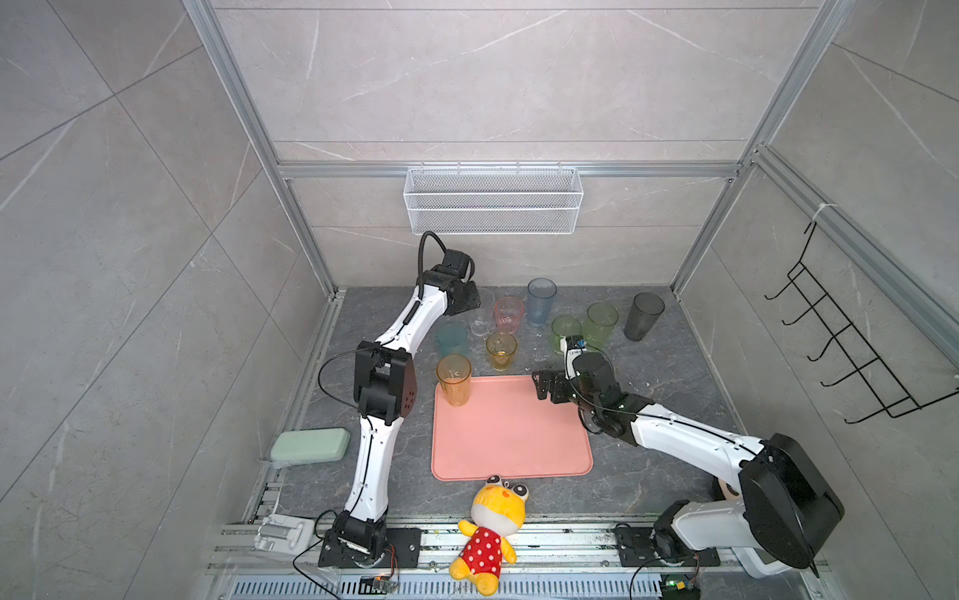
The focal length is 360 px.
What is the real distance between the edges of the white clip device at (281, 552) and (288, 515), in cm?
6.6
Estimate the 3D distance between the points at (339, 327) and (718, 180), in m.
1.17
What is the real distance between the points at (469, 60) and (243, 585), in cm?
115.2
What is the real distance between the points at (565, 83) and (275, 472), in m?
1.11
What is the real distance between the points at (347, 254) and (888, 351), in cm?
129.3
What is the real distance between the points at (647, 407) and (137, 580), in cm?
87.2
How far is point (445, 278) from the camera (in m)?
0.75
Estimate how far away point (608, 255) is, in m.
1.18
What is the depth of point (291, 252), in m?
1.05
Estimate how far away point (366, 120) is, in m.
0.85
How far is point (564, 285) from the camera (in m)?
1.25
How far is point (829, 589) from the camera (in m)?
0.73
